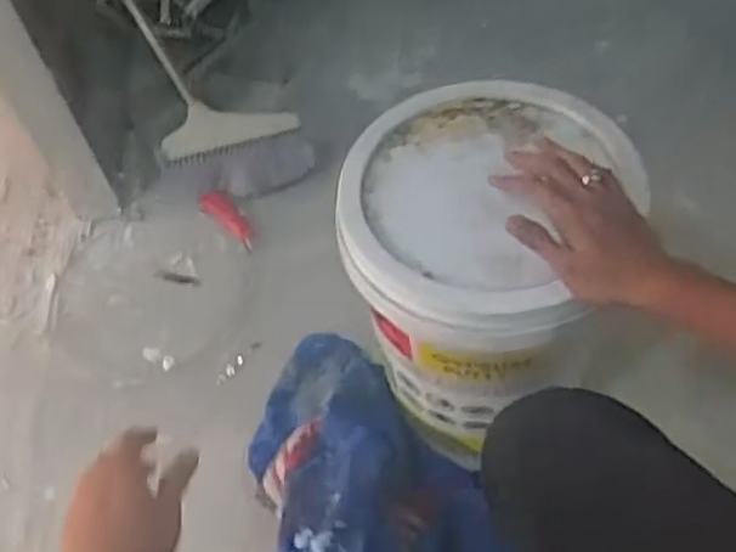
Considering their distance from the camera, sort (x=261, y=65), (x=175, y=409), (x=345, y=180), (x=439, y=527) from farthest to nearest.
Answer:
(x=261, y=65) > (x=175, y=409) > (x=439, y=527) > (x=345, y=180)

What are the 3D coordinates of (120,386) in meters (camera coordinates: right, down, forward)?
(-0.331, 0.147, 1.035)

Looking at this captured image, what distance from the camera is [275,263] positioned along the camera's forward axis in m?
1.102

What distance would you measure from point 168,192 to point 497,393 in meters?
0.636

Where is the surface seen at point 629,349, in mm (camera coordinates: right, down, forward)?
(319, 90, 941)

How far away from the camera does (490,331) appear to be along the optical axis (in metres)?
0.682

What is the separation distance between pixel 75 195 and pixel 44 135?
0.477 feet

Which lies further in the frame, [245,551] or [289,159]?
[289,159]

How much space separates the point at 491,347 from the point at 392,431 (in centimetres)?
28.4

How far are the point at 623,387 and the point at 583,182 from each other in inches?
15.47

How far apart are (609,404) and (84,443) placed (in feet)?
2.179

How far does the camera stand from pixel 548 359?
784 mm

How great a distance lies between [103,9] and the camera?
1259mm

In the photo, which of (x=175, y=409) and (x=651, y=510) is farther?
(x=175, y=409)

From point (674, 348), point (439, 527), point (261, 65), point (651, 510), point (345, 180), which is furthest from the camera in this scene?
point (261, 65)

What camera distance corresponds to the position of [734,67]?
118.8cm

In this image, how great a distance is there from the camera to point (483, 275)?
67.9 cm

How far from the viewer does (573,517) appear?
64.6 cm

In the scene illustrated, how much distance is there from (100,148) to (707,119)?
959 millimetres

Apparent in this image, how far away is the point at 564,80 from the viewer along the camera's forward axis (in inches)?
45.33

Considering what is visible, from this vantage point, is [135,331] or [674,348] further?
[135,331]

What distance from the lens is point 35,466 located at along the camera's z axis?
1.005 m

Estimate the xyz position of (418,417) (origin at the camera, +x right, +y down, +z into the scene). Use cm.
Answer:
(6.2, 17.3, 94.2)
